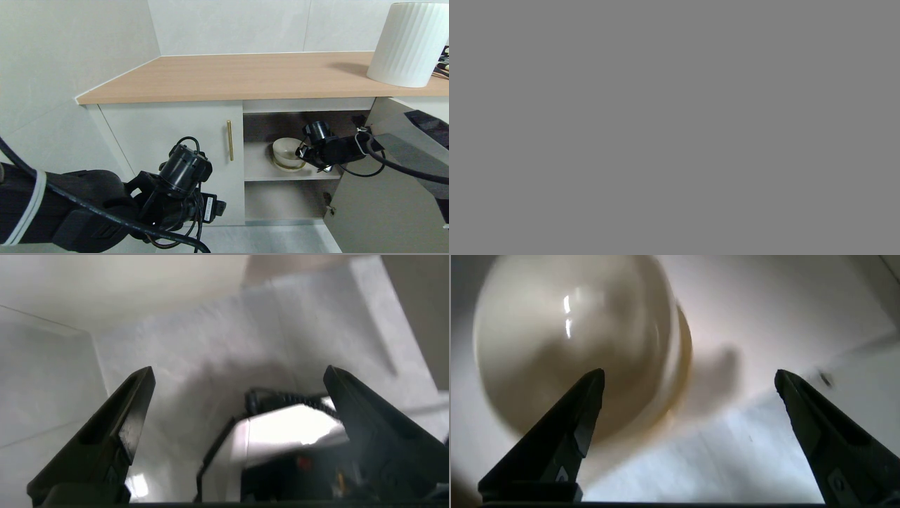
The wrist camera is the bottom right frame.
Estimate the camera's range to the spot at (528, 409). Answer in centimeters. ~17.2 cm
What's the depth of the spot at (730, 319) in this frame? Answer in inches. ~7.4 in
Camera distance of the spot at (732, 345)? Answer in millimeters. ~187 mm
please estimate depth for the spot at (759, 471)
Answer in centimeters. ~57.5 cm
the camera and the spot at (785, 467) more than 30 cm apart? yes
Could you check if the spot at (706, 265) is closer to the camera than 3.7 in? no
